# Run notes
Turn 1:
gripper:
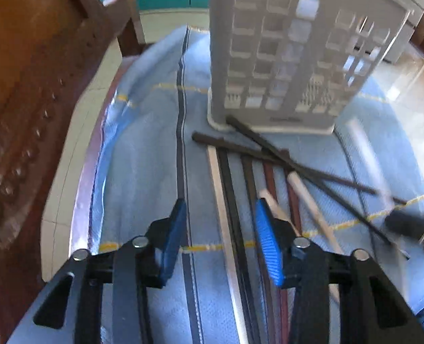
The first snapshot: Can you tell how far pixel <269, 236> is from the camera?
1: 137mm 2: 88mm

2

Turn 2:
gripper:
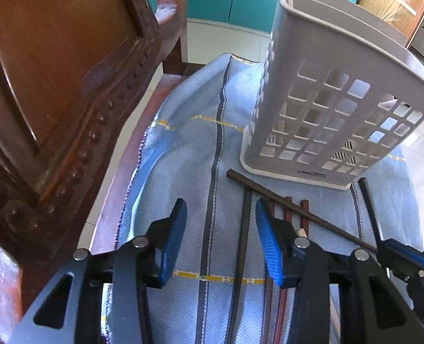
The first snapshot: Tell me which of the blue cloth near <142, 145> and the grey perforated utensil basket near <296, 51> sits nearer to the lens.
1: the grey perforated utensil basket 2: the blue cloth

1

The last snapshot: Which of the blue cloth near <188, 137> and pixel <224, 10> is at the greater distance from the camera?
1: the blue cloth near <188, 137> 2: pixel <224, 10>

2

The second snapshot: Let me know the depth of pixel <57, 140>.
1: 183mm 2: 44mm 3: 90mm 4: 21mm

3

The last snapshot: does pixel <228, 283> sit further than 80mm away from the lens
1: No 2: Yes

2

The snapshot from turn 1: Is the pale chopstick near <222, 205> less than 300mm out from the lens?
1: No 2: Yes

2

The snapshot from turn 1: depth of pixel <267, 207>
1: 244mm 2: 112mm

2

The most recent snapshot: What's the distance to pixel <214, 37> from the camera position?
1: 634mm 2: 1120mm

2

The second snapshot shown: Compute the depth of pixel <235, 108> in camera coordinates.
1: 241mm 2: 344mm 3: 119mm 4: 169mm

1

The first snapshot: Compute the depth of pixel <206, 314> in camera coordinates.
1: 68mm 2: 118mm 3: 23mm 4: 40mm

2

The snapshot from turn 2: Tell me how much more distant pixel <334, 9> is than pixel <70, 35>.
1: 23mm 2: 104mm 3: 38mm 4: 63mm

1

